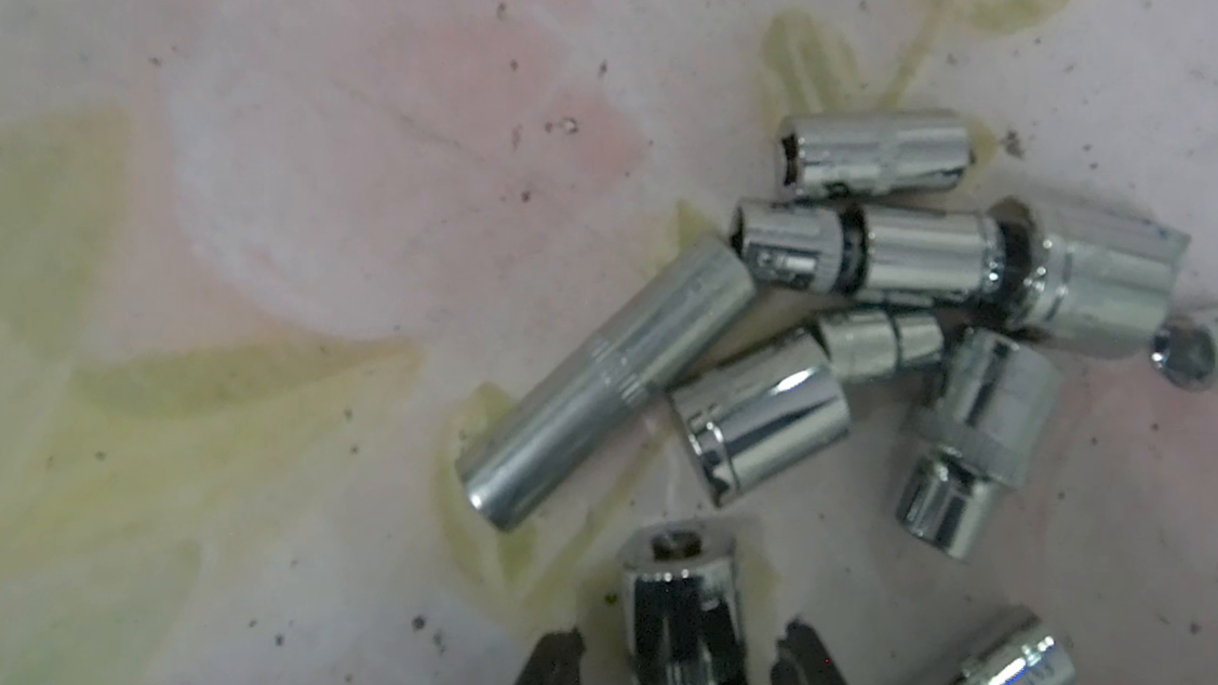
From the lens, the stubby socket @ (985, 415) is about 4.0 in away.
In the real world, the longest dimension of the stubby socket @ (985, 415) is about 1.2 in.
